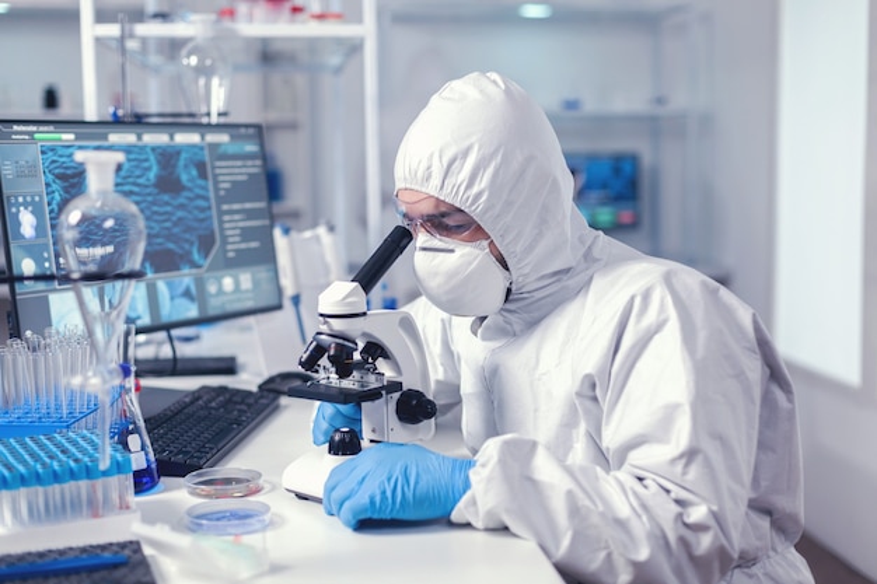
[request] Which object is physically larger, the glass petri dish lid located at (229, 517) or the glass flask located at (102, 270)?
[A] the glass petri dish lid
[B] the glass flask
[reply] [B] the glass flask
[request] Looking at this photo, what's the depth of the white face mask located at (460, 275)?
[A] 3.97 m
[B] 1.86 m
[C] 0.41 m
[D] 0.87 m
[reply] [B] 1.86 m
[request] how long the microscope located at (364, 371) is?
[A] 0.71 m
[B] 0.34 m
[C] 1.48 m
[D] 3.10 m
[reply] [B] 0.34 m
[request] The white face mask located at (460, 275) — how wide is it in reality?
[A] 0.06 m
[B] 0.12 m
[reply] [B] 0.12 m
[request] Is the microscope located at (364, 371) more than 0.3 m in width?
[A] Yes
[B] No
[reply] [B] No
